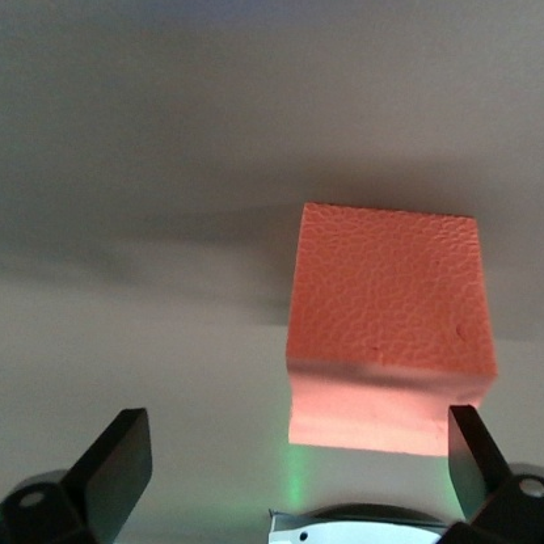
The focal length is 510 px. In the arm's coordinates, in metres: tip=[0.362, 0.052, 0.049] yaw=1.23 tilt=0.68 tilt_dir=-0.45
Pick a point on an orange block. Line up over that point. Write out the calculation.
Orange block: pixel (389, 344)
Going straight down, the gripper lands at: (300, 416)
Offset right in the image ~ 0.025 m
Offset up in the image ~ 0.037 m
Image right, in the arm's axes = (cos(yaw), sin(yaw)) = (cos(1.23), sin(1.23)) = (0.334, 0.942)
Image up, in the arm's axes = (-sin(yaw), cos(yaw)) = (-0.942, 0.334)
Move = offset right * image right + offset up * image up = 0.025 * (0.334, 0.942) + 0.037 * (-0.942, 0.334) = (-0.027, 0.036) m
Target = tip + move = (0.362, 0.052) + (-0.027, 0.036) = (0.335, 0.088) m
Distance to move = sqrt((-0.027)**2 + 0.036**2) = 0.045 m
Already lined up (within 0.02 m)? 0.045 >= 0.02, so no
